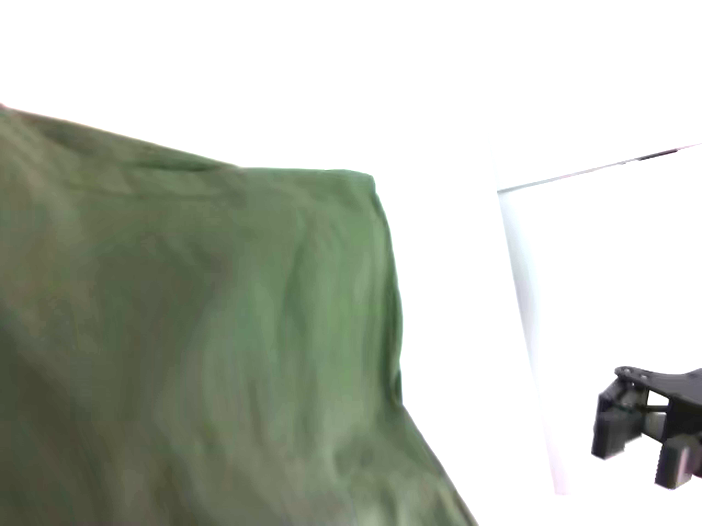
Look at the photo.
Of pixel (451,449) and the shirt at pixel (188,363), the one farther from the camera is pixel (451,449).
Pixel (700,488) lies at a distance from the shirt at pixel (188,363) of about 0.749 m.
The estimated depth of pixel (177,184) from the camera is 0.273 m.
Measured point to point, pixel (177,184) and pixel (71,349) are 0.086 m apart.
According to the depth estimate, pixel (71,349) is 0.214 m from the camera.
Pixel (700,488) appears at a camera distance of 0.785 m.
